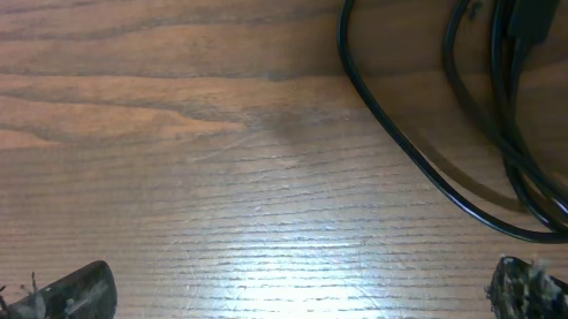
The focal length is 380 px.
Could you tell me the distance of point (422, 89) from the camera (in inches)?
6.13

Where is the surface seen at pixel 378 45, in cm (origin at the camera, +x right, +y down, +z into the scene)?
(4.0, -4.9, 15.9)

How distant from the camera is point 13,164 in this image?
0.676 feet

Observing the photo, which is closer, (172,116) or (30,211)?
(172,116)

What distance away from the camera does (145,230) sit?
0.625ft

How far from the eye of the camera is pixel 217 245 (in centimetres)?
18.2

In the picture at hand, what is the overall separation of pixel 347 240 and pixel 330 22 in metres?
0.096

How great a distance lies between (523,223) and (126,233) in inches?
7.30

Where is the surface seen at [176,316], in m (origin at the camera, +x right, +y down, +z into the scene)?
(-0.054, 0.080, 0.190)

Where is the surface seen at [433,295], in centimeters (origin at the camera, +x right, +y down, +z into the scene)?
(6.6, 6.0, 16.0)

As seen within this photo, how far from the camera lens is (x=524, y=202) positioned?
0.480 feet

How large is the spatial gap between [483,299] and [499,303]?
3.07 inches

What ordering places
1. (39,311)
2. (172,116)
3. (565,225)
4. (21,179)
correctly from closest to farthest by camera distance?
(39,311) → (565,225) → (172,116) → (21,179)

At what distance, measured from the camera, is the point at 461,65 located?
0.152 meters

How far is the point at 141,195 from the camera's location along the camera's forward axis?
0.190 metres

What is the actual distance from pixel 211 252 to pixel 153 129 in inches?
2.62

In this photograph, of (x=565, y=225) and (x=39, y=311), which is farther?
(x=565, y=225)

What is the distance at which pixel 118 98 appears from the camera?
188 millimetres

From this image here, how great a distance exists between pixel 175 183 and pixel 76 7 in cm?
10.1

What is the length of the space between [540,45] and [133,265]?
211 mm

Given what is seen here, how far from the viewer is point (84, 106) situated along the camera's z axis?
193mm

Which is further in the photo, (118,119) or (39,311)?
(118,119)

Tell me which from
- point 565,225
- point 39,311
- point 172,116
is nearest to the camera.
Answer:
point 39,311
